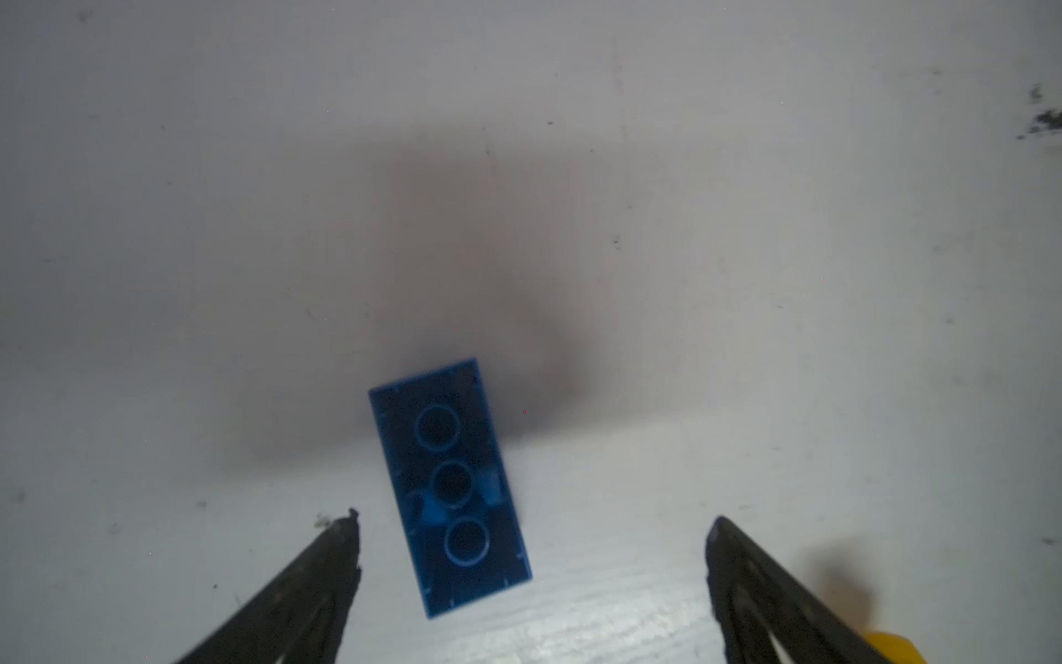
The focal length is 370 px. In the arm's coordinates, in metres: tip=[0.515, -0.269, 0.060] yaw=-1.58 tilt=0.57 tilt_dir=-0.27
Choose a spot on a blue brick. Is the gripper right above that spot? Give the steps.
Blue brick: at (433, 416)
Spot straight below the gripper: (519, 509)
Offset right in the picture ≈ -0.025 m
Offset up in the picture ≈ 0.027 m
Picture right, in the arm's axes = (cos(yaw), sin(yaw)) = (cos(-1.58), sin(-1.58)) = (-0.009, -1.000)
Picture up, in the arm's axes = (-sin(yaw), cos(yaw)) = (1.000, -0.009)
Move = offset right * picture right + offset up * picture up = -0.025 * (-0.009, -1.000) + 0.027 * (1.000, -0.009) = (0.027, 0.025) m
Goal = tip + move = (0.515, -0.269) + (0.027, 0.025) = (0.542, -0.244) m
Length of the move = sqrt(0.027^2 + 0.025^2) = 0.037 m
Lined up (within 0.02 m)? 0.037 >= 0.02, so no
